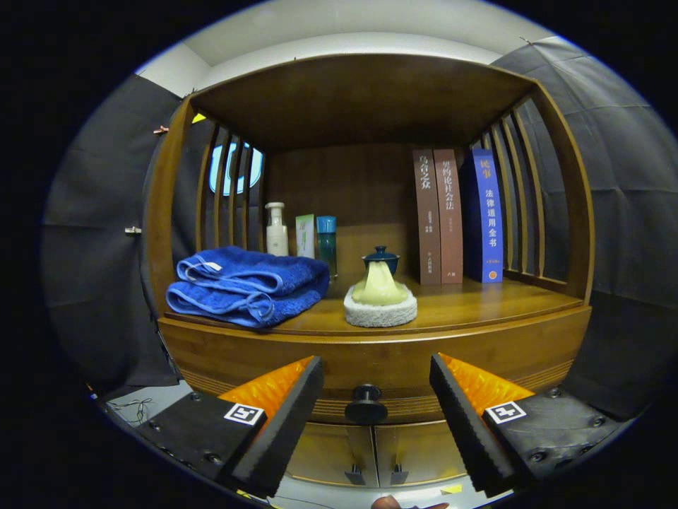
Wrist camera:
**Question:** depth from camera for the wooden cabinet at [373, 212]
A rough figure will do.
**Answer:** around 0.52m

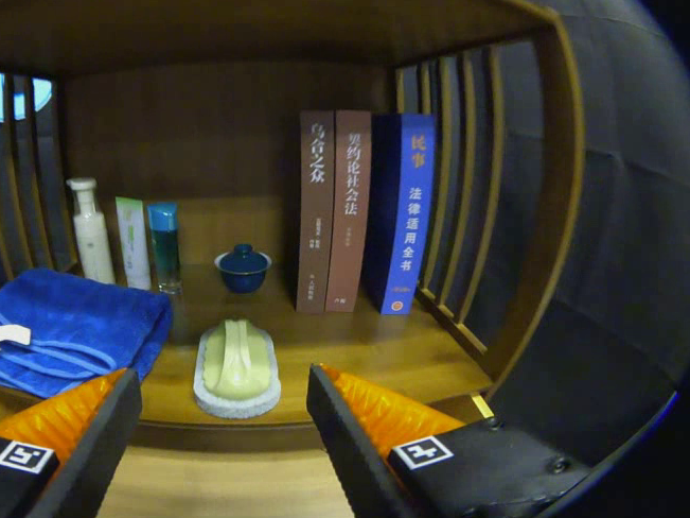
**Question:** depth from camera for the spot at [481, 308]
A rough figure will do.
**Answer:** around 0.94m

